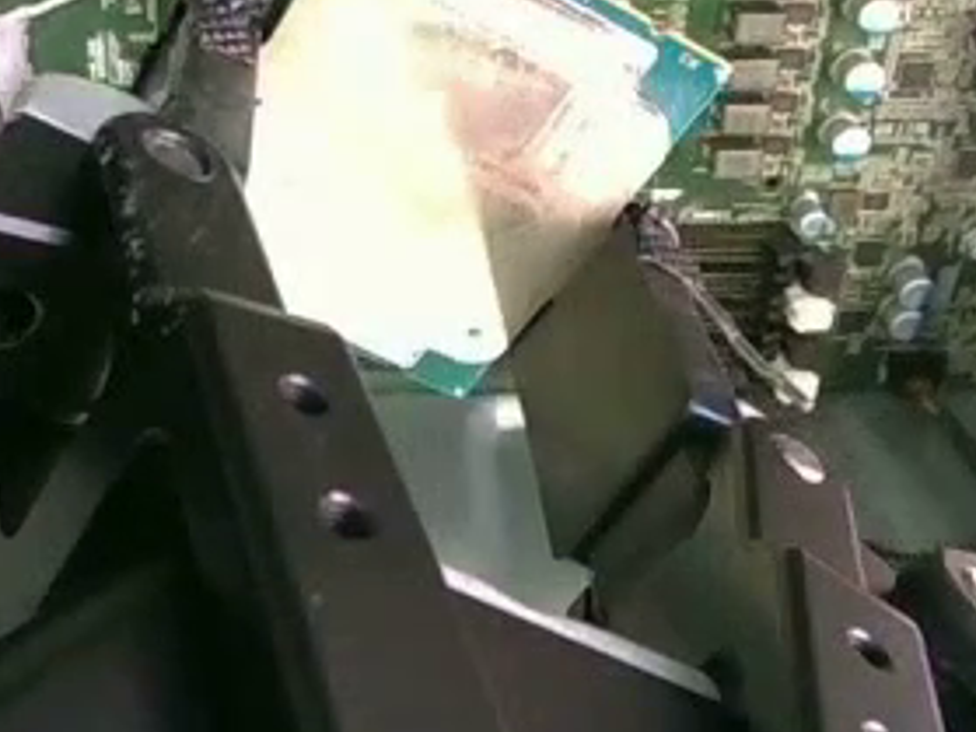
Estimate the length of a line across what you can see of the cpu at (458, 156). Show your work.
True size ≈ 4.2 cm
Opposite edges: (261, 47), (600, 235)
Apparent size = √((600 − 261)² + (235 − 47)²) = 388 px
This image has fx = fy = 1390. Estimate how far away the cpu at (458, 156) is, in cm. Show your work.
Depth = focal length × true size / apparent size = 1390 × 4.2 / 388 = 15.0 cm
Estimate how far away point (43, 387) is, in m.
0.108
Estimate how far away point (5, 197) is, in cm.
10.5
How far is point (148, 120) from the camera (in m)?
0.116
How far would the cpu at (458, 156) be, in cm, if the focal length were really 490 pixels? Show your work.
Depth = focal length × true size / apparent size = 490 × 4.2 / 388 = 5.3 cm
